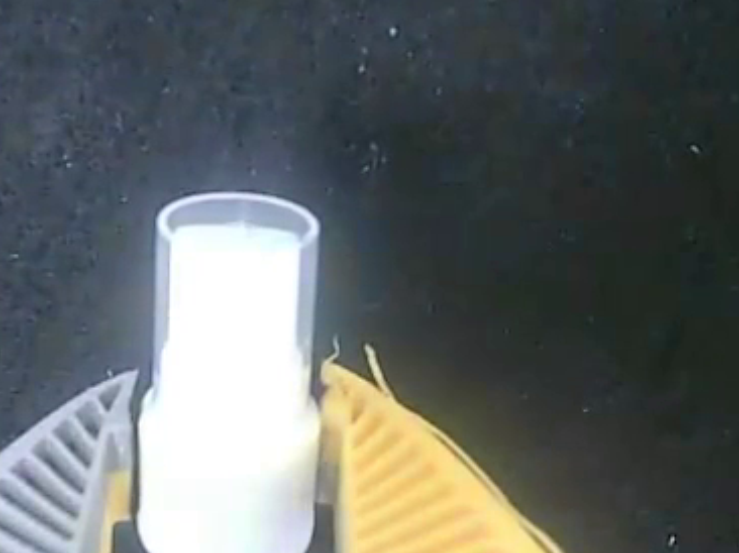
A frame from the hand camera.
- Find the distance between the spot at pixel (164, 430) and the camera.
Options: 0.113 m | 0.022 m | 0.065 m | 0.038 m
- 0.113 m
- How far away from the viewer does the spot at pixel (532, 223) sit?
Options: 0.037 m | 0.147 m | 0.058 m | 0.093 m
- 0.147 m
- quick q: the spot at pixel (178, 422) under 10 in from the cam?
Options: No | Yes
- Yes
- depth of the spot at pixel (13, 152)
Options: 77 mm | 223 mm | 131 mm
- 131 mm
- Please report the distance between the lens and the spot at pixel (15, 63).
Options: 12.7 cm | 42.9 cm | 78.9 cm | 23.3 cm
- 12.7 cm
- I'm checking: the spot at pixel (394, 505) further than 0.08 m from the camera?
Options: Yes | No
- Yes
